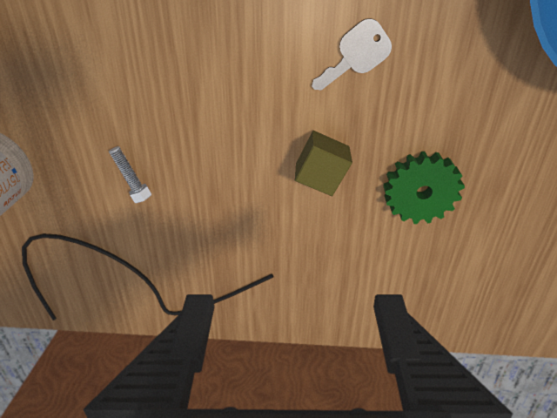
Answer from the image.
| measured fingertip distance to the gear | 141mm |
| forward distance from the fingertips along the approach axis to the bolt | 125mm |
| remaining TCP advance to the block | 104mm |
| fingers to the spot at column 521, row 318 forward along the gripper's axis | 119mm |
| lateral gap from the fingertips to the bolt | 108mm left |
